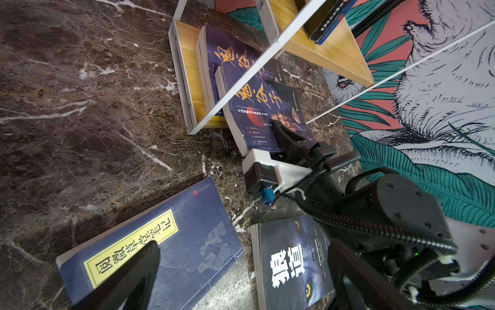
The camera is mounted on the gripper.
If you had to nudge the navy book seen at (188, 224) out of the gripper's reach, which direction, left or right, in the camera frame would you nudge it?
left
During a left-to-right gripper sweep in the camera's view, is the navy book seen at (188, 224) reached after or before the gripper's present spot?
before
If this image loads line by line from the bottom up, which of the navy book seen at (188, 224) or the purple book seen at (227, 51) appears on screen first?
the navy book
